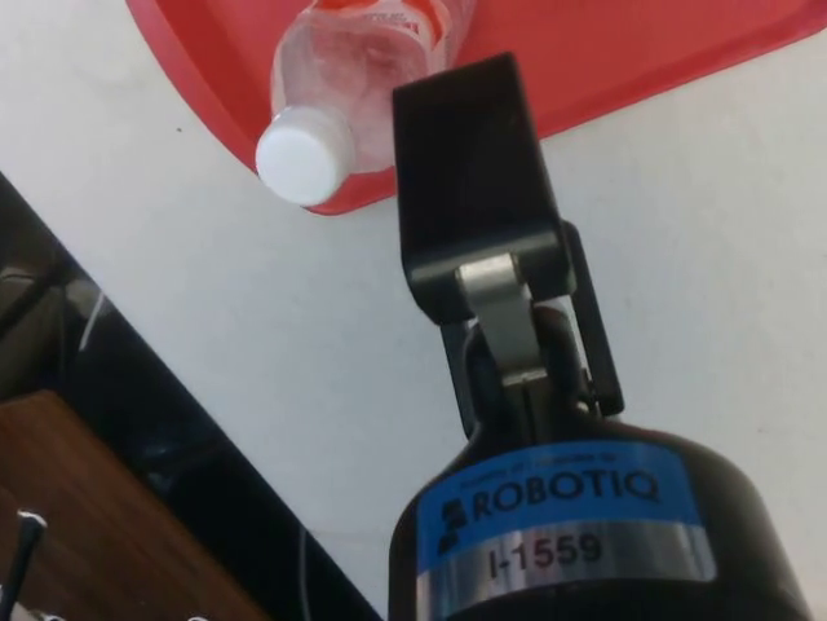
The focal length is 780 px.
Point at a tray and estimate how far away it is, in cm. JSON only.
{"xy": [592, 57], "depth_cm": 45.4}
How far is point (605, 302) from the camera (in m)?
0.56
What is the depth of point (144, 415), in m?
1.52
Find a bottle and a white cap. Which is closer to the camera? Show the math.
Bottle: at (345, 52), depth ≈ 30.2 cm
White cap: at (305, 154), depth ≈ 27.3 cm
Compare the depths: 27.3 < 30.2
Closer: white cap
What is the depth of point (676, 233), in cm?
51.7
